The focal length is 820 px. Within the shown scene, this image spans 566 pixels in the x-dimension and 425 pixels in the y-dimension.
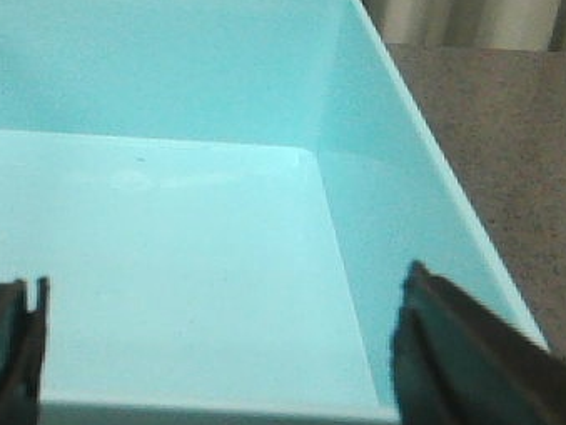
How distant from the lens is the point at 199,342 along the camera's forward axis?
1.129ft

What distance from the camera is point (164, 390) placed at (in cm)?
31.9

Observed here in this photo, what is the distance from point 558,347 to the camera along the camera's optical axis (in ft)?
1.23

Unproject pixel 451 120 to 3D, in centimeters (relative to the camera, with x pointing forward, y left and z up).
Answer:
(56.8, -11.5, 6.3)

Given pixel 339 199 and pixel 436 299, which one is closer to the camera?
pixel 436 299

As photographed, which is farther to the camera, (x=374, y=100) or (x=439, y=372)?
(x=374, y=100)

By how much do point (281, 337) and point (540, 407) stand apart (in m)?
0.28

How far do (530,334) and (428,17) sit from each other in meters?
0.54

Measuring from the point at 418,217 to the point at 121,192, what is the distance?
0.20 m

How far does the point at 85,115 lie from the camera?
47.6 centimetres

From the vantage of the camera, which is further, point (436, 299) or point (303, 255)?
point (303, 255)

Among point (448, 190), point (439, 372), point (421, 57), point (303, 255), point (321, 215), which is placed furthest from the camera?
point (421, 57)

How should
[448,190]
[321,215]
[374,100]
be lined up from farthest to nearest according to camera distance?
1. [321,215]
2. [374,100]
3. [448,190]

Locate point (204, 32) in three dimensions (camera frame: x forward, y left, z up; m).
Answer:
(0.455, 0.044, 0.102)

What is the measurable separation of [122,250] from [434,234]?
0.569 ft

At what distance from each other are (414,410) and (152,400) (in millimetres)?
86

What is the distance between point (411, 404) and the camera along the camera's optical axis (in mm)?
110

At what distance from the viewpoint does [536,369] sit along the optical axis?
0.290ft

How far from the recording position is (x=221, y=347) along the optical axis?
34.4cm

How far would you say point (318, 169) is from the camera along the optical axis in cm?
47.9

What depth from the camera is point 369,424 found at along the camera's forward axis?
186mm

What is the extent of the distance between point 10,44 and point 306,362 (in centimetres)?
24.9

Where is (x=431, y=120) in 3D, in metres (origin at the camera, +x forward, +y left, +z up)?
(0.564, -0.101, 0.063)
